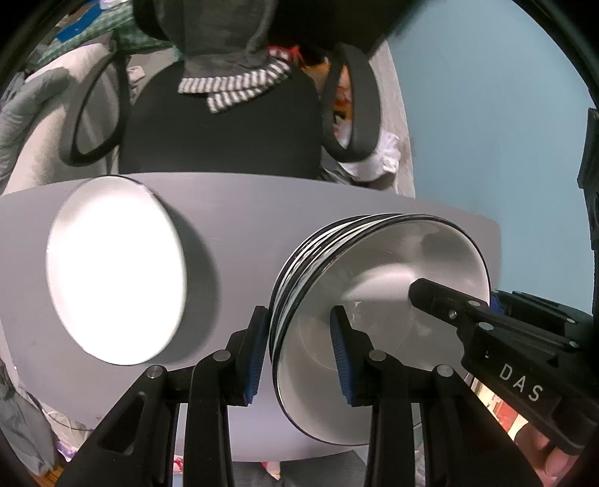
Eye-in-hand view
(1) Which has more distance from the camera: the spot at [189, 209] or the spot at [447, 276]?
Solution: the spot at [189, 209]
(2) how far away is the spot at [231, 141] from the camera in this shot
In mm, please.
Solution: approximately 416mm
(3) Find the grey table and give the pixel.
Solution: [232, 225]
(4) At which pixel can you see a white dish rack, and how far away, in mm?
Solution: white dish rack not visible
